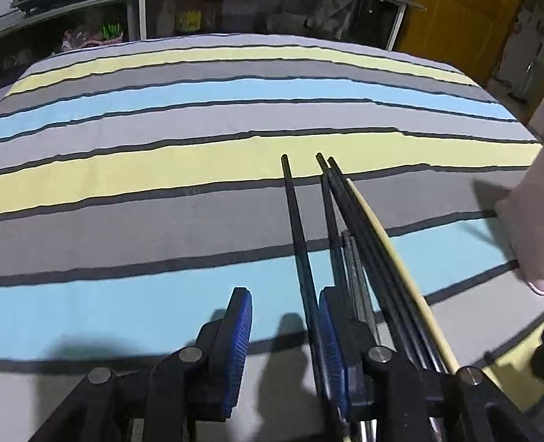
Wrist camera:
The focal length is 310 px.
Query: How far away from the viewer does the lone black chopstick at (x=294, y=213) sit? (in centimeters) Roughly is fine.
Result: Estimated at 19 cm.
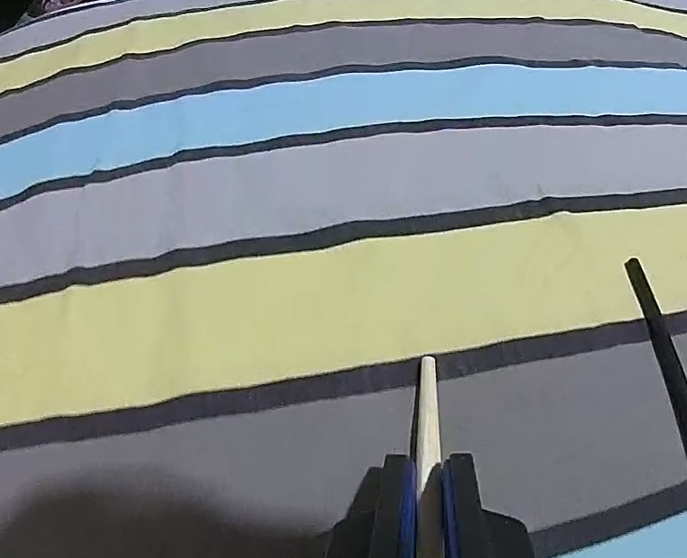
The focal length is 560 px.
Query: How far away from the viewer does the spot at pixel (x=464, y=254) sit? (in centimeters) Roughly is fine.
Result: Estimated at 17 cm.
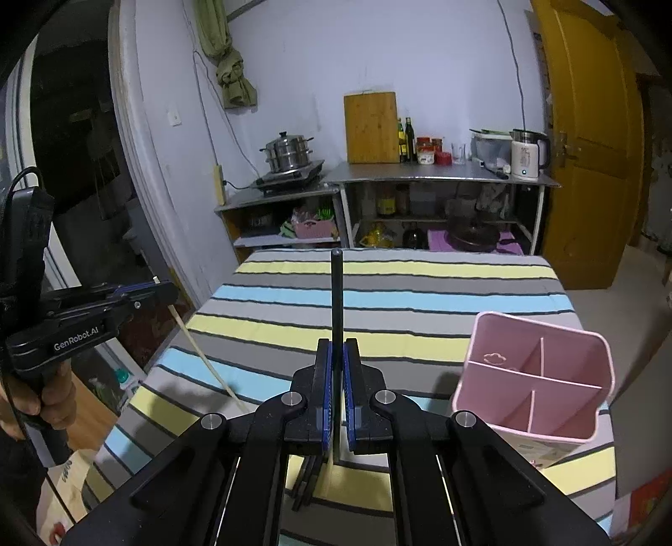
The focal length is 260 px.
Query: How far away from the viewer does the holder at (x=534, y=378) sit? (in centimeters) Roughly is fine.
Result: Estimated at 15 cm.
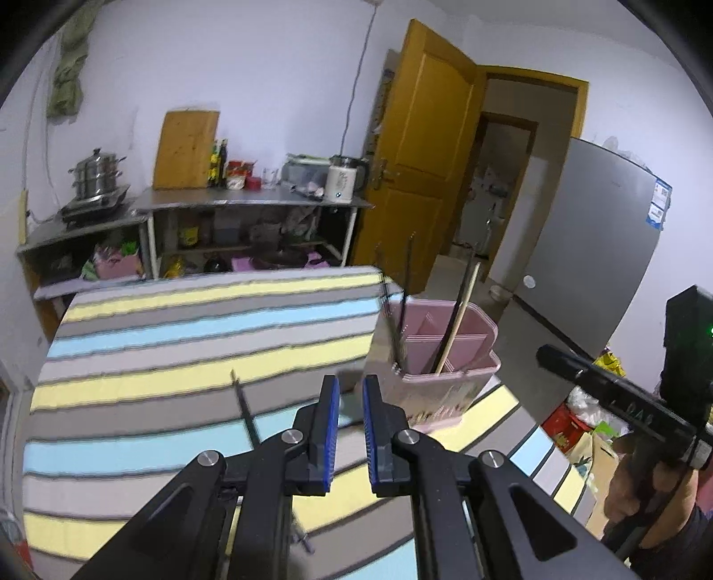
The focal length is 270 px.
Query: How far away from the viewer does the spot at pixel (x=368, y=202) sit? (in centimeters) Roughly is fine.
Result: Estimated at 148 cm.
